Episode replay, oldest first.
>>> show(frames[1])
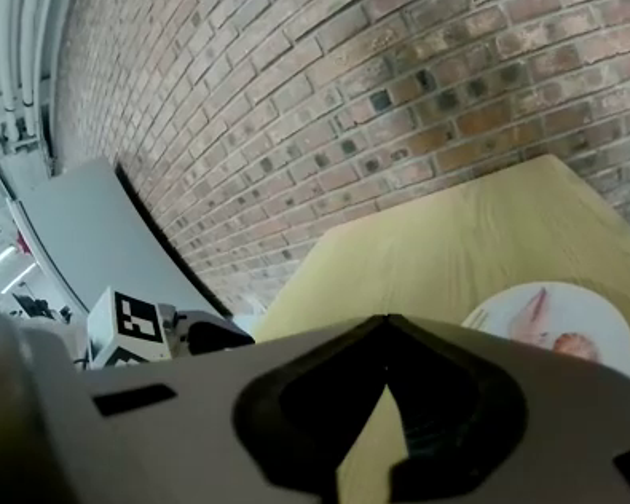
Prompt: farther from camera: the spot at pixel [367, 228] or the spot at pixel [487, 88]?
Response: the spot at pixel [367, 228]

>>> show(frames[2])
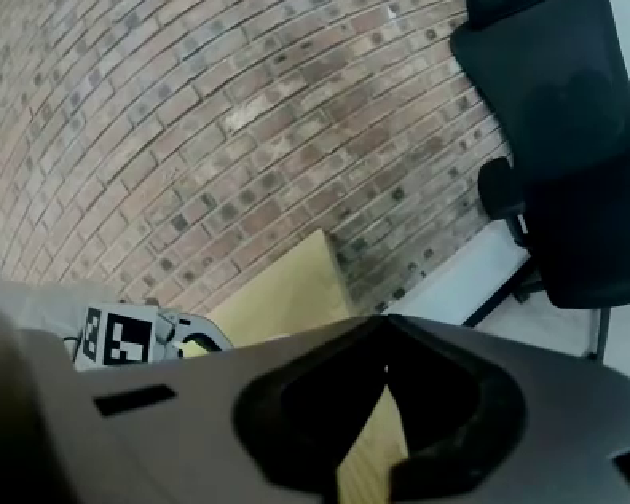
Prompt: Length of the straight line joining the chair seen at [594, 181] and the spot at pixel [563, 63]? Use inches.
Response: 14.5 inches

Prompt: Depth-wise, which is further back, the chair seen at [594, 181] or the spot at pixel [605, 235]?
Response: the chair seen at [594, 181]

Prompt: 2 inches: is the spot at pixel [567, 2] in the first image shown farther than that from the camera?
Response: yes

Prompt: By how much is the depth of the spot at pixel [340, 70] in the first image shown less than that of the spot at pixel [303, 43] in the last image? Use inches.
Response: 2.5 inches

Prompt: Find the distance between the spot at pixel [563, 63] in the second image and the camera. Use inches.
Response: 11.2 inches

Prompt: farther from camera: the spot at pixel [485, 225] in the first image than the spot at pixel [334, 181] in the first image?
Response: no

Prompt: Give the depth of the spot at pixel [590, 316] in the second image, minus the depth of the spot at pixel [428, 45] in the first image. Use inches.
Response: 7.8 inches

